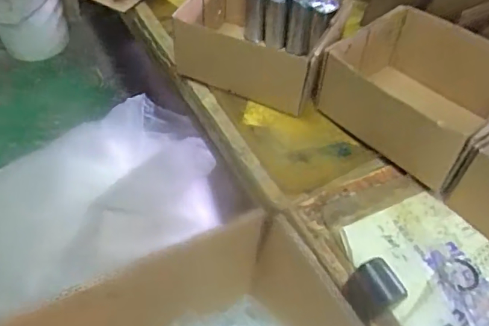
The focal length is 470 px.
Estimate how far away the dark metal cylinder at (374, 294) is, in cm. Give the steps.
Endpoints: (350, 305), (394, 272)
True size ≈ 4.1 cm
Size in the image = √((394 - 350)² + (305 - 272)²) = 55 px
Depth = focal length × true size / size in the image = 470 × 4.1 / 55 = 35.0 cm
